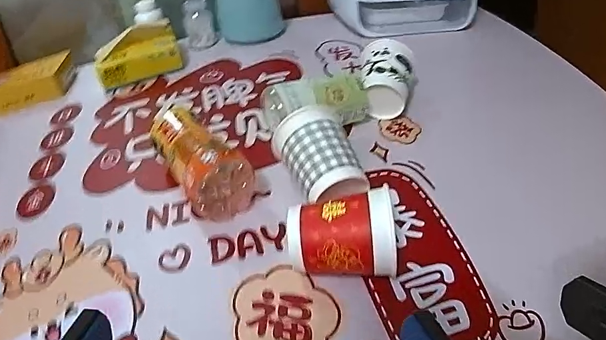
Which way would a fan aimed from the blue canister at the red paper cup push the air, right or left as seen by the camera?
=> right
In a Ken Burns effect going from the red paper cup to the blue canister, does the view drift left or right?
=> left
